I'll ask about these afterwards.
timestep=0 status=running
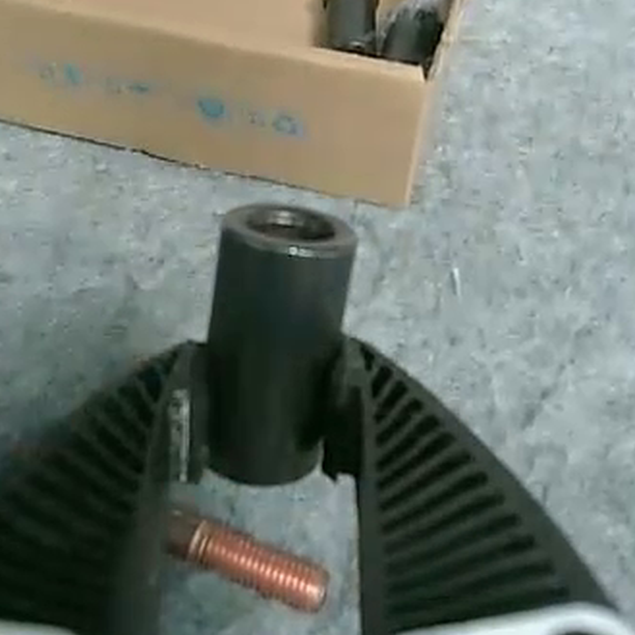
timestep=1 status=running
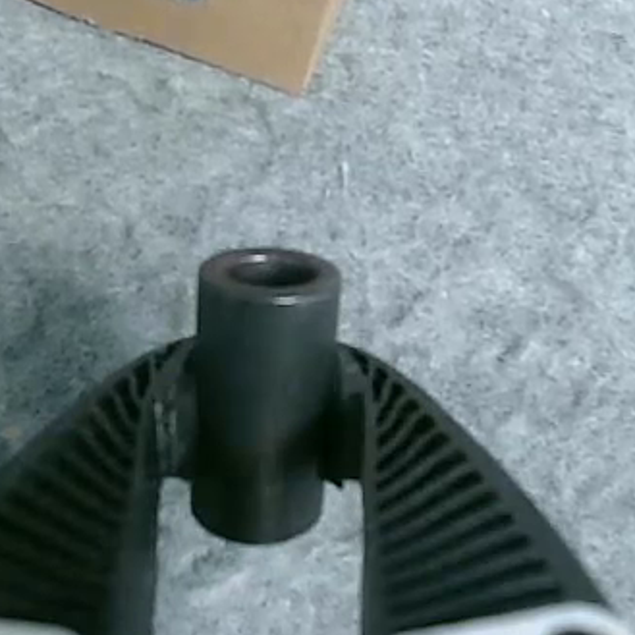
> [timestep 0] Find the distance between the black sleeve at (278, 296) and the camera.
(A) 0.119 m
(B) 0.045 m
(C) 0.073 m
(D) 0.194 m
A
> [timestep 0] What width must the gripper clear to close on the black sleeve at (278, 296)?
0.019 m
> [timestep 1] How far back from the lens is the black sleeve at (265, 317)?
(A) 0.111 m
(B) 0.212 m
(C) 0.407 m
A
